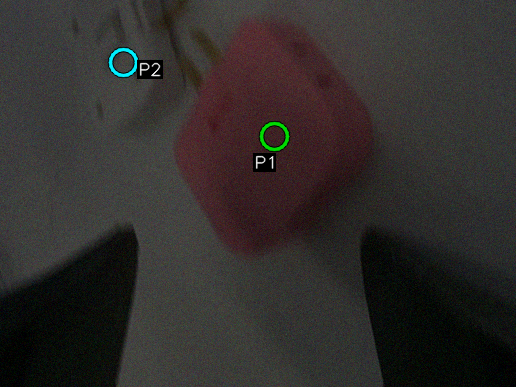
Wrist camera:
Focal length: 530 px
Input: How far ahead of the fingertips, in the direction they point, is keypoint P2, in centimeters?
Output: approx. 8.5 centimeters
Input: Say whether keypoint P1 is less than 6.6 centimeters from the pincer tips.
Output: yes
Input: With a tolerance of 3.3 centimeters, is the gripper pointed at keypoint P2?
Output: no
